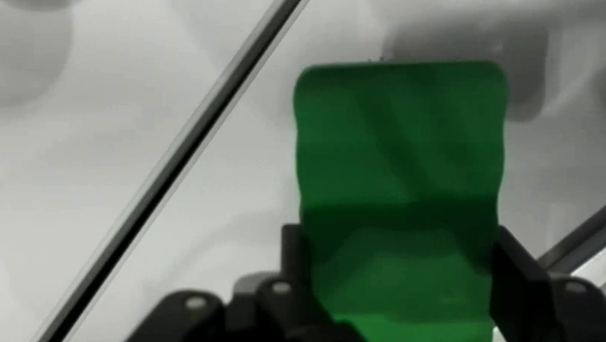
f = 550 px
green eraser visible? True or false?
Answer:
True
